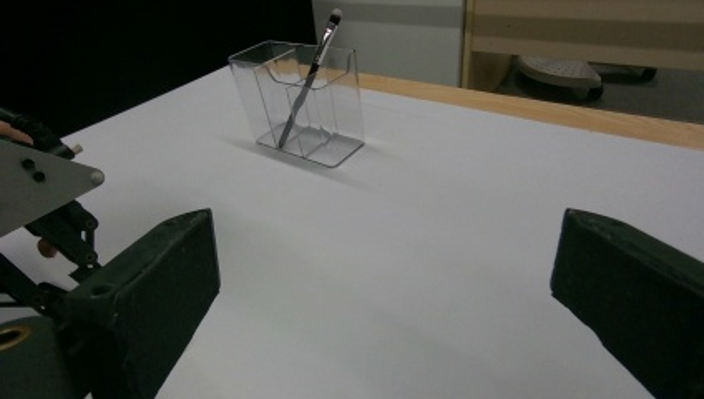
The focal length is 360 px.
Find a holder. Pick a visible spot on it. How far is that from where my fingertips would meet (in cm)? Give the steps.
Where the fingertips would meet: pixel (380, 220), depth ~ 11.2 cm
Holder: pixel (263, 70), depth ~ 34.5 cm
Ahead = object depth - fingertip depth = 34.5 - 11.2 = 23.3 cm
Right of the fingertips ~ -9.3 cm
Down from the fingertips ~ -13.0 cm
Total distance = sqrt(ahead**2 + right**2 + down**2) = sqrt(23.3**2 + (-9.3)**2 + (-13.0)**2) = 28.3 cm
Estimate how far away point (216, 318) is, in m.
0.244
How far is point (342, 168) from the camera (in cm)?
36.7
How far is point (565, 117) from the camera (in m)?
0.432
